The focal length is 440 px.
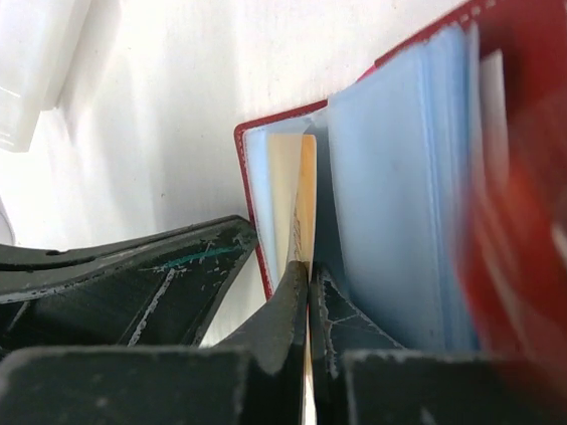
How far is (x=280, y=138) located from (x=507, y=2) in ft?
0.258

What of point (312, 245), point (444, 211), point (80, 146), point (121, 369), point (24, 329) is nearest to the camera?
point (121, 369)

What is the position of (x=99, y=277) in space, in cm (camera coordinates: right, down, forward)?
(-6.7, 2.4, 16.4)

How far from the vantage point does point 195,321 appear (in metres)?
0.182

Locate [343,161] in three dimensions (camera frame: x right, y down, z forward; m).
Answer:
(0.018, -0.016, 0.132)

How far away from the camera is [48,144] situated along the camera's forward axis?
1.039 feet

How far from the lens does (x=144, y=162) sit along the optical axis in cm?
24.0

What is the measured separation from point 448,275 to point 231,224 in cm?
10.0

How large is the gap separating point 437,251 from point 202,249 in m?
0.103

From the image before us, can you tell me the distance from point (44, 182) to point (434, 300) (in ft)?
1.048

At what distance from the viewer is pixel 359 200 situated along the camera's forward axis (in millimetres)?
127

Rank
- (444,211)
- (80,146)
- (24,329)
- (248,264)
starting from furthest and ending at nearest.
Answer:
(80,146) > (248,264) > (24,329) > (444,211)

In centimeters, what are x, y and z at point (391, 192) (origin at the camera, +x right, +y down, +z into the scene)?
(2.9, -0.5, 11.4)

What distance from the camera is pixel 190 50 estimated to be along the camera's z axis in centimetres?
19.7

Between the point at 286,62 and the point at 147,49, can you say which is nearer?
the point at 286,62

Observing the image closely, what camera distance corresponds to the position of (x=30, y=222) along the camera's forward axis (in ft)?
1.229

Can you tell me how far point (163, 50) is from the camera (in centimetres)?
20.9

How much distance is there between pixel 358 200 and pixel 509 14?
0.063m

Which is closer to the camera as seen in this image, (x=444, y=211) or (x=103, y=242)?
(x=444, y=211)

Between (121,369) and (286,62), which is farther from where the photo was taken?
(286,62)

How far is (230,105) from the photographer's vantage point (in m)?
0.187

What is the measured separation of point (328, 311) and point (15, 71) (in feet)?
0.735

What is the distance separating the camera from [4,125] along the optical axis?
260 mm
